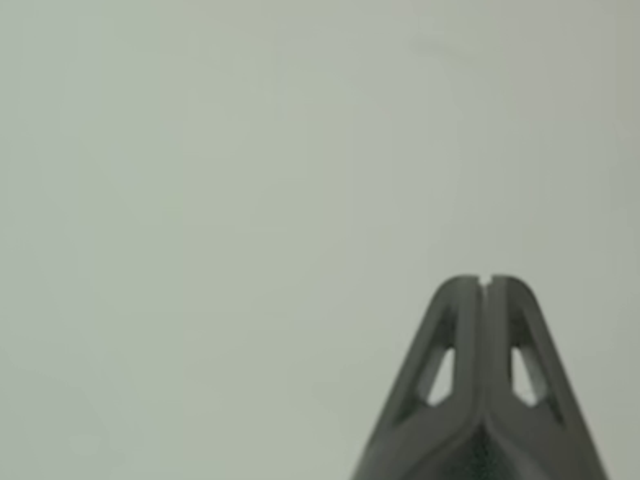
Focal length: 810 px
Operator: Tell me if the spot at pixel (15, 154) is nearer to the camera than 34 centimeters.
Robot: No.
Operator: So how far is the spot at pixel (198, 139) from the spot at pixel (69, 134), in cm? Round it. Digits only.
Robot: 11
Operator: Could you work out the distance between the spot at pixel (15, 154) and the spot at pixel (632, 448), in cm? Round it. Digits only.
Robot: 62
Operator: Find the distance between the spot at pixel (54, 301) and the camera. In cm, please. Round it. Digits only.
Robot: 77
